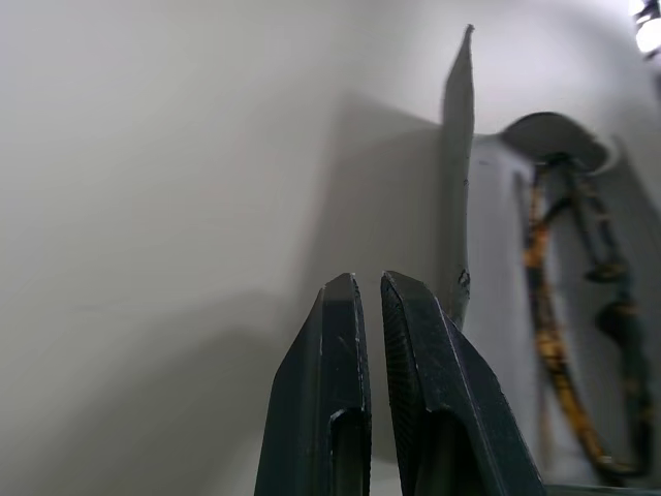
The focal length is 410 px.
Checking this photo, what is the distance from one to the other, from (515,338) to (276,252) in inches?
3.64

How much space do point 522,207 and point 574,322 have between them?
55 millimetres

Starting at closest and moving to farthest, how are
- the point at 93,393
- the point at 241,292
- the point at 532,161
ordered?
the point at 93,393, the point at 241,292, the point at 532,161

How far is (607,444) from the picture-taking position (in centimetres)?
13.5

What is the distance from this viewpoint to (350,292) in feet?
0.261

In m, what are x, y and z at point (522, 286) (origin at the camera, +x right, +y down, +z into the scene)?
(0.077, 0.014, 0.162)

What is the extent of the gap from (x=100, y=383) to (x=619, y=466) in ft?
0.513

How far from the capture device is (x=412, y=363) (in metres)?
0.065

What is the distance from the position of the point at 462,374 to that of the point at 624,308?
146mm

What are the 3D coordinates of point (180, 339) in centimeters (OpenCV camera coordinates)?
(-3.8, 2.2, 10.4)

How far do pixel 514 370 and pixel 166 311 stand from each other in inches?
4.52

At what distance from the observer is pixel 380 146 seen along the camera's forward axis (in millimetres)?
168

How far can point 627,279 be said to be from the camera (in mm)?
178

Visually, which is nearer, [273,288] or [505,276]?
[273,288]

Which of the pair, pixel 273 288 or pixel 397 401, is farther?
pixel 273 288

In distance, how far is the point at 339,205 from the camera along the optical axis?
14.5 cm

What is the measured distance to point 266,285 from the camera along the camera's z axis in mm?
120

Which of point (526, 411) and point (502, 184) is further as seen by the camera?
point (502, 184)

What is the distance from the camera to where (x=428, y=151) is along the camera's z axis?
0.579 ft

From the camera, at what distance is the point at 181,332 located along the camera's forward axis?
105 mm

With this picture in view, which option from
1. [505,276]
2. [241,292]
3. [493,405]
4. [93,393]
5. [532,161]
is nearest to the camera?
[493,405]

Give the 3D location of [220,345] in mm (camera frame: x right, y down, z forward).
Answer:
(-28, 25, 106)

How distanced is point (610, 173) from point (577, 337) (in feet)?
0.374
